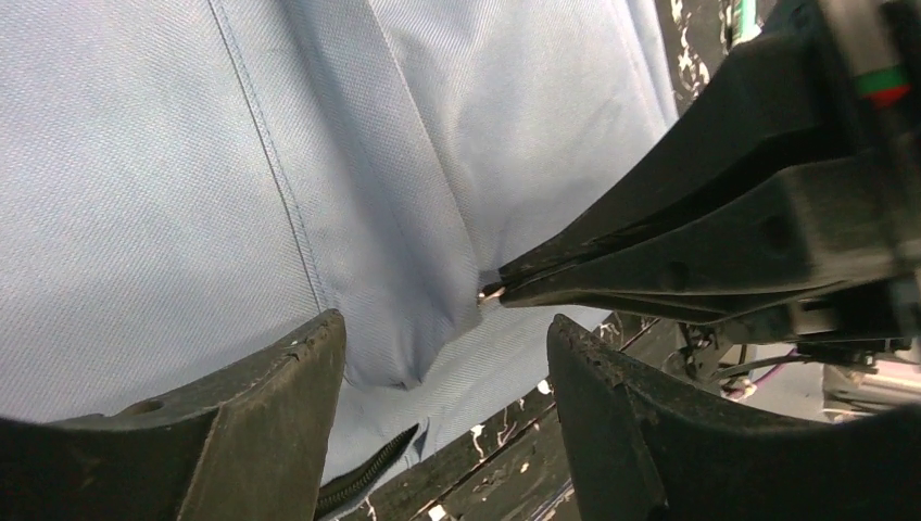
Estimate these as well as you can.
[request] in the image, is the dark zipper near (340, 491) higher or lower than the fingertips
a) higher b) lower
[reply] b) lower
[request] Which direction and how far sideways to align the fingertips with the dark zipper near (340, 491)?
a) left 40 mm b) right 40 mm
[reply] a) left 40 mm
